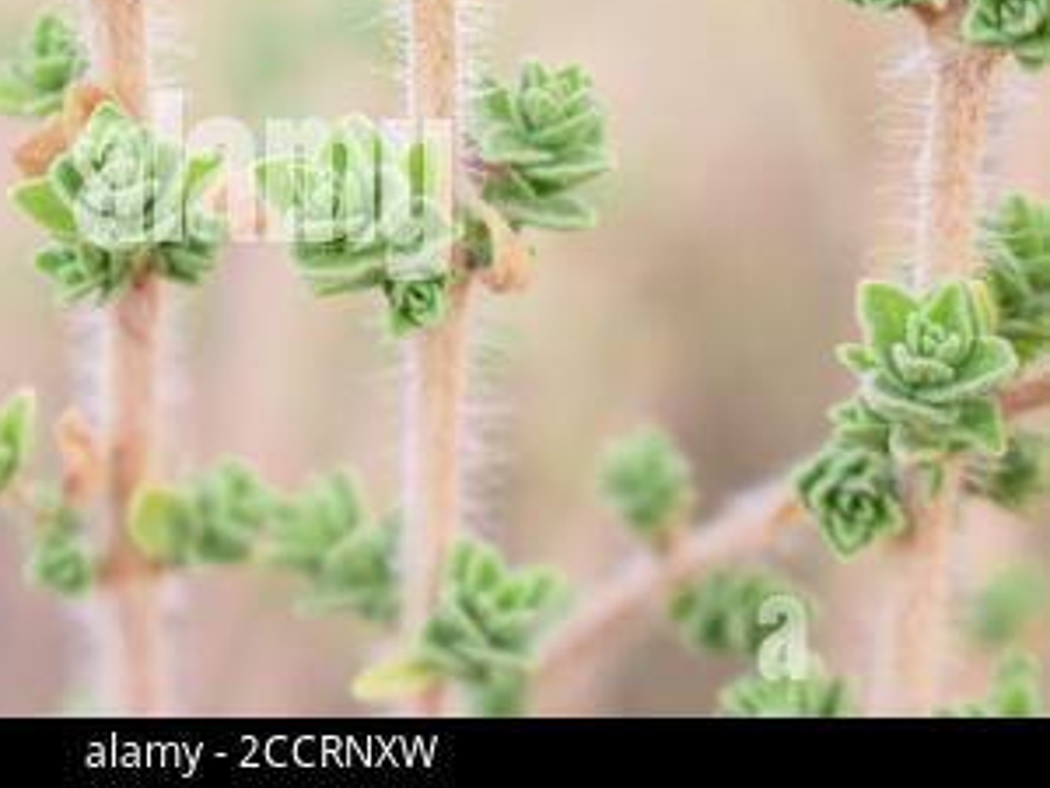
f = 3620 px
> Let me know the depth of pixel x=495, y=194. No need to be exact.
It's 157 millimeters away.
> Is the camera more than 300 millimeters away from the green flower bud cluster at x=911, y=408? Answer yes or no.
No
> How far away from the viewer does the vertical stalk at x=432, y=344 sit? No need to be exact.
164 millimeters from the camera.
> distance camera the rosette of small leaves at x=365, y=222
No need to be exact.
About 151 millimeters from the camera.
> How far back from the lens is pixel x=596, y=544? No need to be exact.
It's about 245 millimeters away.
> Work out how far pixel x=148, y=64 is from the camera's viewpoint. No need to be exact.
The depth is 161 millimeters.
